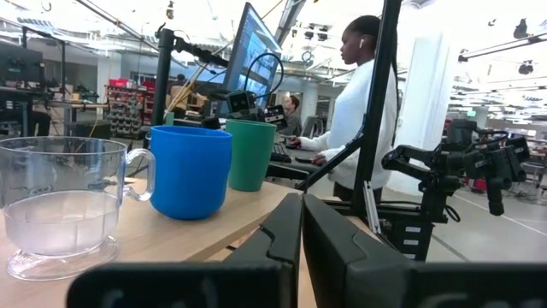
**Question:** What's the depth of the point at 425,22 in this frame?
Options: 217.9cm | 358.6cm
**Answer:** 358.6cm

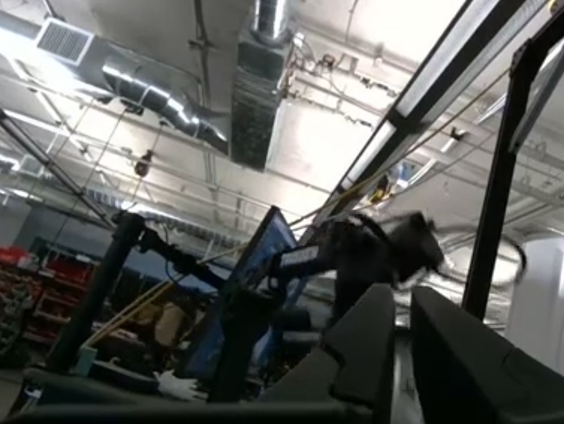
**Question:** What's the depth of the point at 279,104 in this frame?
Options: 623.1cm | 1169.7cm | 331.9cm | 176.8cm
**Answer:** 331.9cm

